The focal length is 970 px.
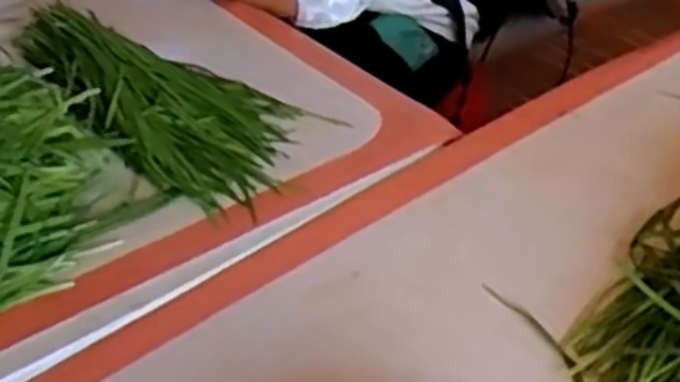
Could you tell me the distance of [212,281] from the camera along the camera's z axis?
0.660 meters

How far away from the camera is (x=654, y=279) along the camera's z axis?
61.6 centimetres

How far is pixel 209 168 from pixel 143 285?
13.6cm

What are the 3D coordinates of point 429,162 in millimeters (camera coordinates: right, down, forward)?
(70, -23, 762)

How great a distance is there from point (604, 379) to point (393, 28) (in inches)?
27.46

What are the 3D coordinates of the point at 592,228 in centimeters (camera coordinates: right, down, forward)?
(17.9, 2.7, 69.8)

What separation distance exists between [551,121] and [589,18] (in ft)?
4.476

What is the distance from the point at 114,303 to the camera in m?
0.649

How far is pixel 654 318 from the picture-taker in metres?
0.592

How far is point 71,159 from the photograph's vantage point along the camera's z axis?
2.310 feet

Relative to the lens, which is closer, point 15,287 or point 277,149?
point 15,287

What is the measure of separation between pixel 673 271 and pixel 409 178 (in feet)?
0.684

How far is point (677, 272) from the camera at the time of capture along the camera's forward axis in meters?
0.619

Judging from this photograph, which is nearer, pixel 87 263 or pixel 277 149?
pixel 87 263

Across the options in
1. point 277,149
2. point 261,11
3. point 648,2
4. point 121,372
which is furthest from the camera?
point 648,2

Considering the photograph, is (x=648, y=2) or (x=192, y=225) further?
(x=648, y=2)

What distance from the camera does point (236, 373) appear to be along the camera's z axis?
1.998ft

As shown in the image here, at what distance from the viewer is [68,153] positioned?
2.304 feet

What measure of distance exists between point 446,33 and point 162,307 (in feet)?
2.261

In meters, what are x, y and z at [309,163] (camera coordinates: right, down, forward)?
(-0.024, -0.022, 0.781)

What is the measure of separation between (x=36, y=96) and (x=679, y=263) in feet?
1.482

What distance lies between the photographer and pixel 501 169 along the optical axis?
743mm

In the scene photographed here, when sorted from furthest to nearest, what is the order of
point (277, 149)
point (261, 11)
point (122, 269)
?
point (261, 11) > point (277, 149) > point (122, 269)
